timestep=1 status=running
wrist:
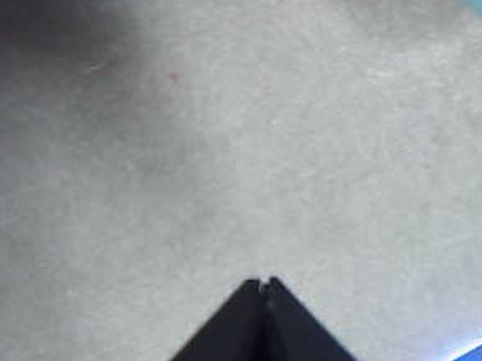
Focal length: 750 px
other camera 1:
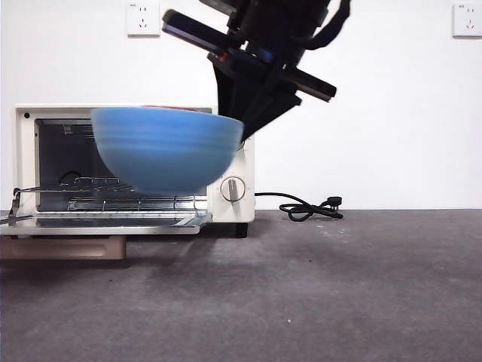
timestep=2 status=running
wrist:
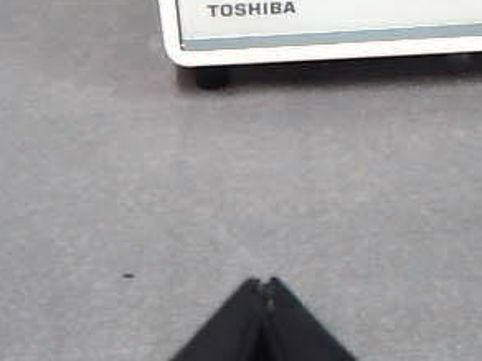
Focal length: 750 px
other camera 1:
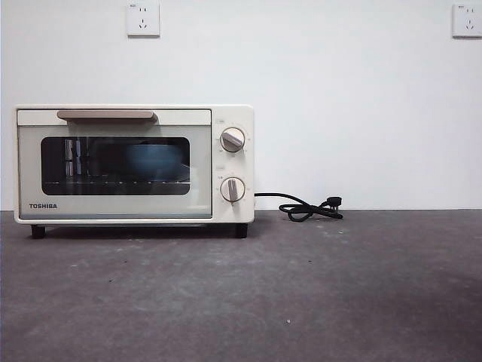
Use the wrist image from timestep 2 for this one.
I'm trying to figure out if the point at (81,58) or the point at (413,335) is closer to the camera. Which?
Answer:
Closer: the point at (413,335)
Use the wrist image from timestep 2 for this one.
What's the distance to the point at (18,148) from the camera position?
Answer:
36.2 centimeters, roughly.
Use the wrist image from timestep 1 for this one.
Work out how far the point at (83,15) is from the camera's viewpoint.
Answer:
29.9 centimeters, roughly.
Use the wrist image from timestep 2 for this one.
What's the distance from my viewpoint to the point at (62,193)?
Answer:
The point at (62,193) sits about 33.2 centimeters away.
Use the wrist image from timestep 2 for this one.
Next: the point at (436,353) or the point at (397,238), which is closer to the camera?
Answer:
The point at (436,353), by the look of it.
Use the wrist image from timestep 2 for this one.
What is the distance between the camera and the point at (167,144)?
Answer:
It's 35.9 centimeters away.
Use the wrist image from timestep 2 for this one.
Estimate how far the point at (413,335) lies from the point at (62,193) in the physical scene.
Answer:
Somewhere around 16.3 centimeters.
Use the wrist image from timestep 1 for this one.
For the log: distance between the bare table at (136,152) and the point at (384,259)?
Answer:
My estimate is 10.8 centimeters.
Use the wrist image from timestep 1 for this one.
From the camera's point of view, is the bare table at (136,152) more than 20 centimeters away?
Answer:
yes
